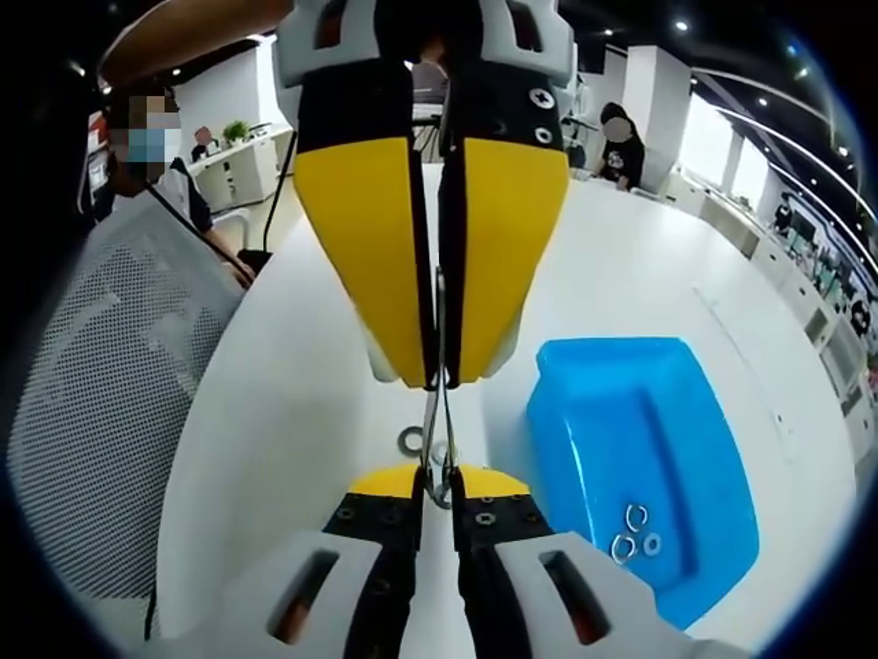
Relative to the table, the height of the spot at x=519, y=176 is fourteen centimetres.
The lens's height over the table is sixteen centimetres.
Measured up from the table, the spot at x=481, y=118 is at fifteen centimetres.
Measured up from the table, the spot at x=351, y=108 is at sixteen centimetres.
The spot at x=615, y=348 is five centimetres above the table.
